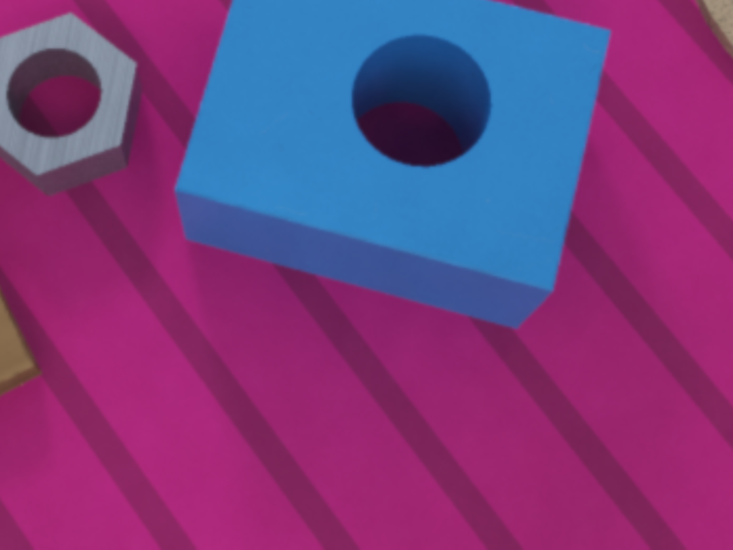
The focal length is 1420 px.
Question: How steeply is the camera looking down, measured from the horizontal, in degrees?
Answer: 77°.

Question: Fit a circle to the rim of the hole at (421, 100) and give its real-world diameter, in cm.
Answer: 2.7 centimetres.

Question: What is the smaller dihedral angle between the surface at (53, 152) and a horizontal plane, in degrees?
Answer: 0°.

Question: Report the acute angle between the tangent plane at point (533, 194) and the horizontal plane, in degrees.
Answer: 0°.

